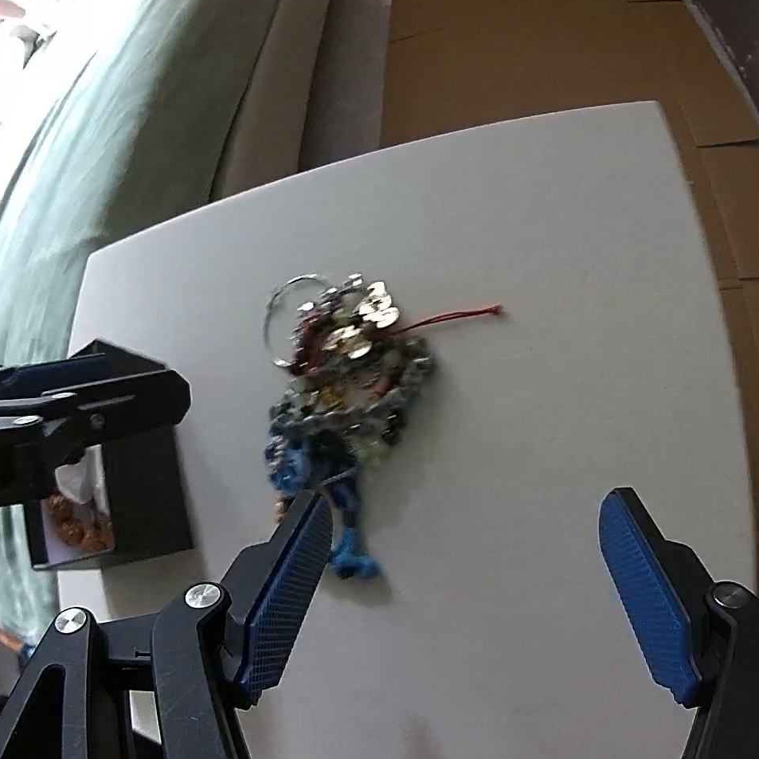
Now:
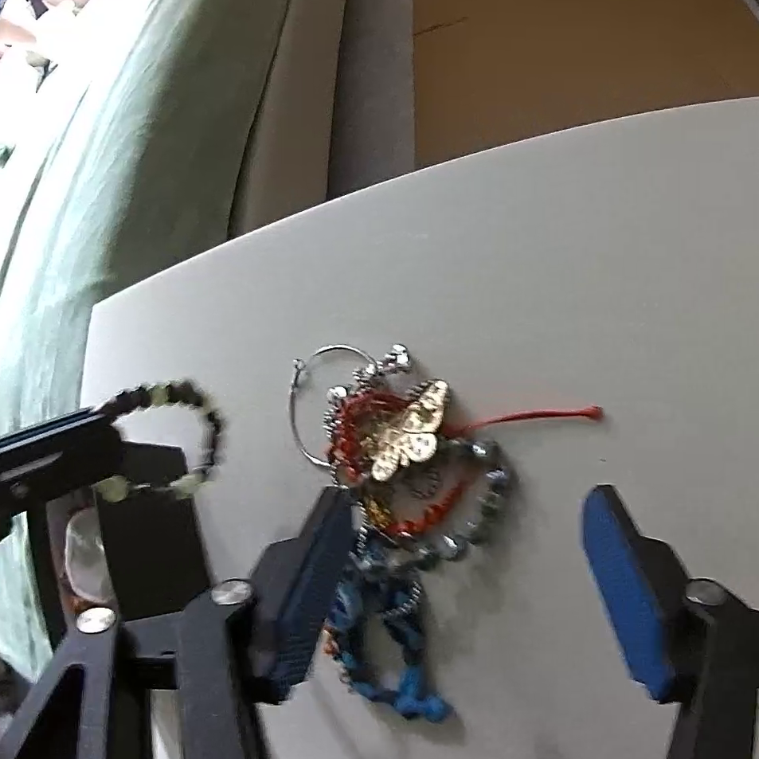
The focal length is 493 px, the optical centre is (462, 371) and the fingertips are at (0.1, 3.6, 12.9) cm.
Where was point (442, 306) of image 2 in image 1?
[389, 245]
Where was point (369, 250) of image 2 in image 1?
[334, 207]
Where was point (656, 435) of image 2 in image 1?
[547, 333]
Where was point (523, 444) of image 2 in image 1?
[444, 336]
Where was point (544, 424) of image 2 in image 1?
[460, 322]
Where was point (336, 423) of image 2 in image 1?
[302, 332]
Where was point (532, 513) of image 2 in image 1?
[453, 396]
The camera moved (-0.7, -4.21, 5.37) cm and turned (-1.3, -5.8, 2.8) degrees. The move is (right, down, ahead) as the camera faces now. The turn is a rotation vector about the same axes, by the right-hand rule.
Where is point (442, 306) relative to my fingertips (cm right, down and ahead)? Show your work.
Same point in image 1: (389, 245)
Lens distortion: small
With the camera's turn undone = (389, 245) rotated by (1.3, 5.8, -2.8) degrees = (433, 237)
Shift in y = 237 - 306 = -69 px
Pixels from centre = 237 - 371 = -134 px
Depth = (focal length × move down - pixels from centre × move ahead) / shift = (493 × (-4.21) - (-134) × 5.37) / (-69) = (-2075.53 - (-719.58)) / (-69) = -1355.95 / (-69) = 19.7 cm
Right of the camera = (x - centre x) × depth / focal length = (442 - 462) × 19.7 / 493 = -0.8 cm
Down from the camera = (y - centre y) × depth / focal length = (306 - 371) × 19.7 / 493 = -2.6 cm
Offset = (right, down, depth) - fingertips = (-0.8, -2.6, 19.7) - (0.1, 3.6, 12.9) = (-0.9, -6.2, 6.8) cm
Between the fingers? no
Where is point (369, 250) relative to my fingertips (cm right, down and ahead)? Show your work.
Same point in image 1: (334, 207)
Lens distortion: too large to triangulate
Estimated depth ≈ 20.5 cm
Right of the camera ≈ -4.0 cm
Down from the camera ≈ -5.2 cm
Offset = (right, down, depth) - fingertips = (-4.0, -5.2, 20.5) - (0.1, 3.6, 12.9) = (-4.1, -8.8, 7.6) cm
Between the fingers? no
